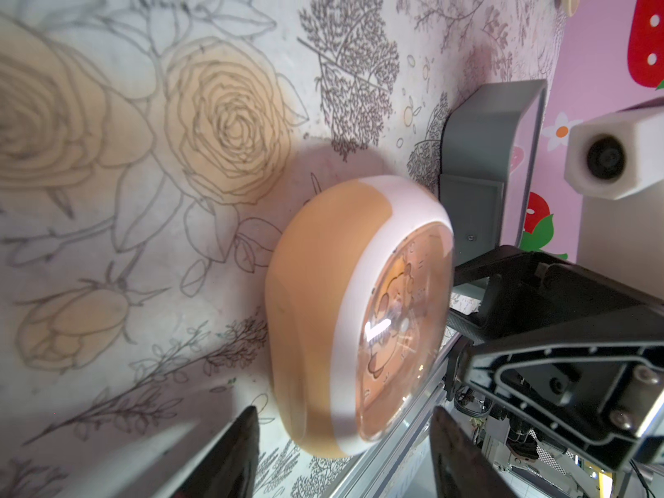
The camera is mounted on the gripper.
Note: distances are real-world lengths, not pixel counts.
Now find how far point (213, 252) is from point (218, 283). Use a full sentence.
Point (213, 252) lies at a distance from point (218, 283) of about 1 centimeter.
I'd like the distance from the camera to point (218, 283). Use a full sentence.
The distance between the lens and point (218, 283) is 8 centimeters.
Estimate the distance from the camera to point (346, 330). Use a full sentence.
Point (346, 330) appears at a camera distance of 8 centimeters.
